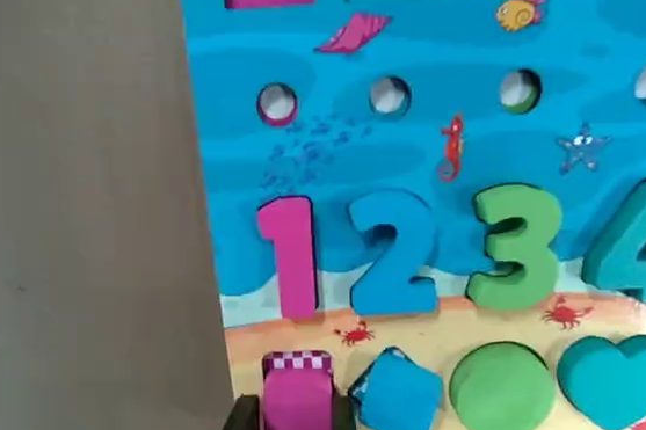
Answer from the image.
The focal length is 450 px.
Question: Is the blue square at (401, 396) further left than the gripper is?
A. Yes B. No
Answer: B. No

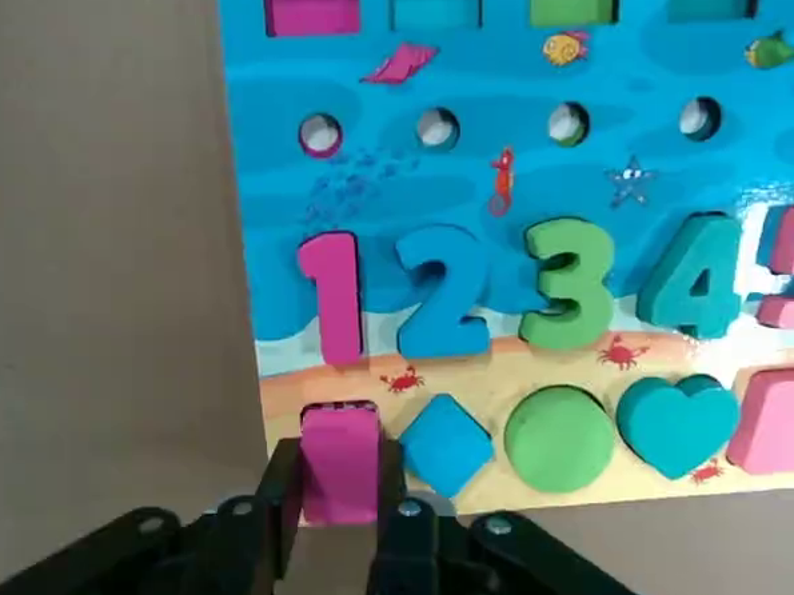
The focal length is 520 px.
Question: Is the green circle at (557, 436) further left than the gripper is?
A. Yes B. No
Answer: B. No

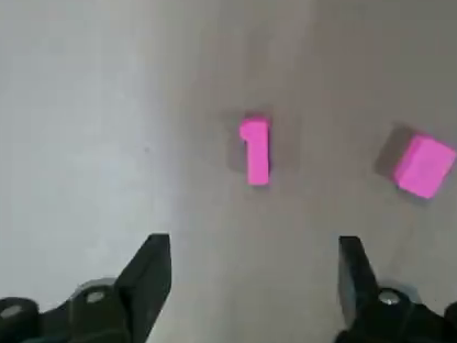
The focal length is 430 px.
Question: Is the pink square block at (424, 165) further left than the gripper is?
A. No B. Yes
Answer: A. No

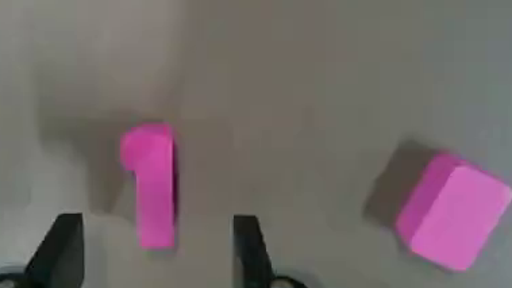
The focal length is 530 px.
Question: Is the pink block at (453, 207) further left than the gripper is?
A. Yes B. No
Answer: B. No

